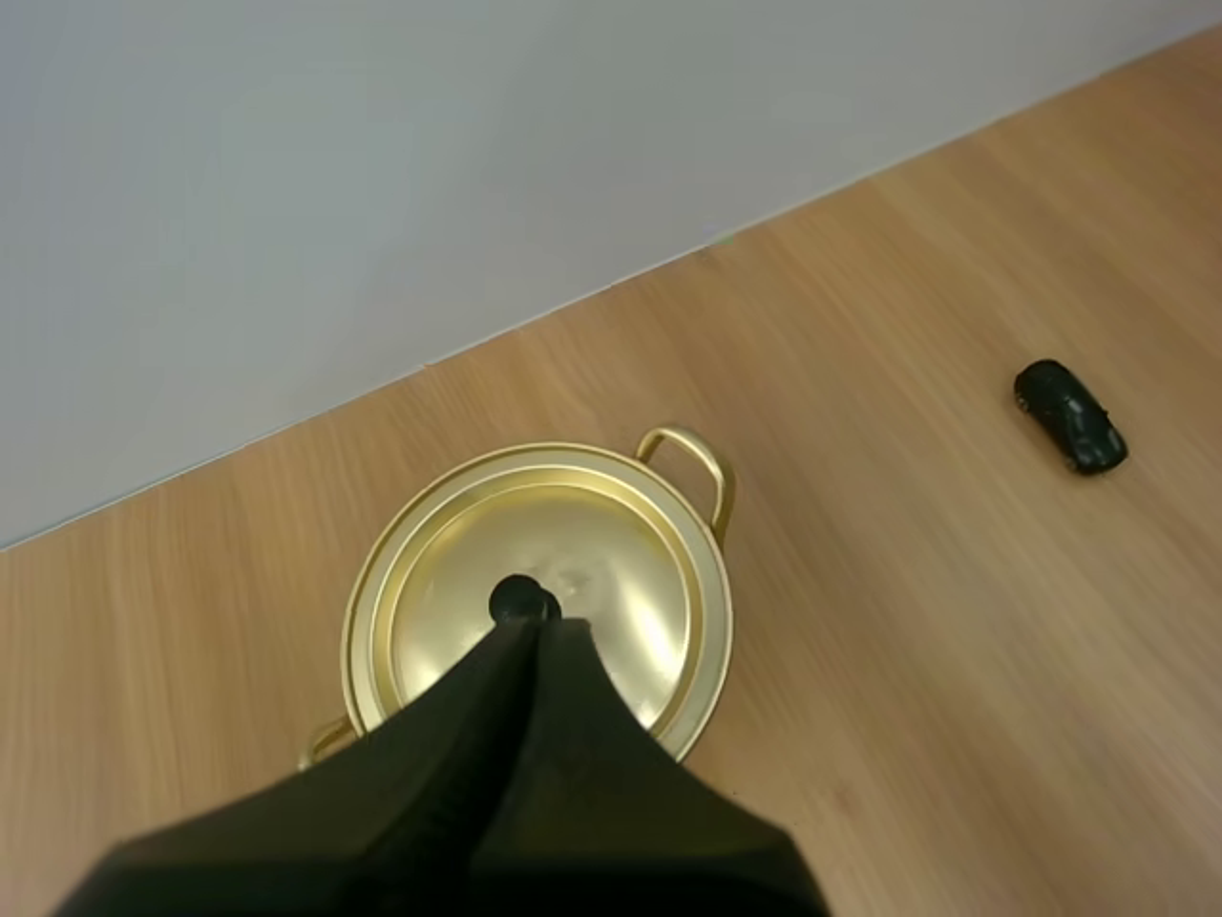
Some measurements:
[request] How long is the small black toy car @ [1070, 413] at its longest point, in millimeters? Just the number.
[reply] 67
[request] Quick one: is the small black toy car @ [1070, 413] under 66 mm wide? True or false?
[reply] True
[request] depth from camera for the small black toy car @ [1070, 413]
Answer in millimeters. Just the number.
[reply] 382
